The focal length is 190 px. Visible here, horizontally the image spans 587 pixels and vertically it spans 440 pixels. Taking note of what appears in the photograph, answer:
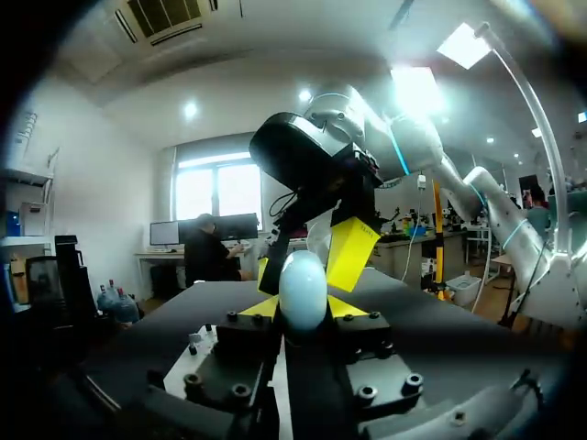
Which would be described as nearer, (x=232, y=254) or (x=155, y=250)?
(x=232, y=254)

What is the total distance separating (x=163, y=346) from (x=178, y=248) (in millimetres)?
2558

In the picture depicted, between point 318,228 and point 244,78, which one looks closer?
point 318,228

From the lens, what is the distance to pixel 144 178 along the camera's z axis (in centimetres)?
222.7

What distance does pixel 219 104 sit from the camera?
6.494ft

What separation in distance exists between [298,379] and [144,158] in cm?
347.0

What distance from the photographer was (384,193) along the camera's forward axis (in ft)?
9.401

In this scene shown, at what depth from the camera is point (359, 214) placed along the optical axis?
0.348ft

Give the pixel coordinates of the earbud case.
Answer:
[303,280]

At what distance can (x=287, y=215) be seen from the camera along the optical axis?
0.689ft

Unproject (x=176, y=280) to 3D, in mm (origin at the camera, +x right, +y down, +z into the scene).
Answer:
(-1957, 887, 2457)

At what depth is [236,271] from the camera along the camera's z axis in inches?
70.85

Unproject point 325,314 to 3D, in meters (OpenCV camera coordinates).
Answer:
(0.012, 0.048, 0.094)

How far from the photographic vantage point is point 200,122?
222.6cm

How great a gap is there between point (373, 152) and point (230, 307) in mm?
454

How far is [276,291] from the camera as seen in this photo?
173 millimetres

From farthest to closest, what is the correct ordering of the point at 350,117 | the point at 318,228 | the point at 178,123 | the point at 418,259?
the point at 178,123 > the point at 418,259 > the point at 318,228 > the point at 350,117

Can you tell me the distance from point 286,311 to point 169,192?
11.082 feet
